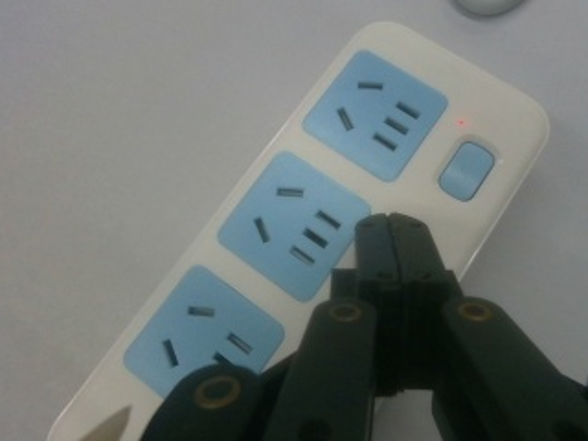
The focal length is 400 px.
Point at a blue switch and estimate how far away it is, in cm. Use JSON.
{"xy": [467, 169], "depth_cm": 11.7}
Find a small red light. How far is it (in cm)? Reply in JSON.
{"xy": [460, 124], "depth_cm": 12.0}
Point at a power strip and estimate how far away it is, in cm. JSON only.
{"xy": [315, 221], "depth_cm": 11.5}
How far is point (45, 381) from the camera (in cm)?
13.8
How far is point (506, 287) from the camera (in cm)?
13.9
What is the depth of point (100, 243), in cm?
14.8
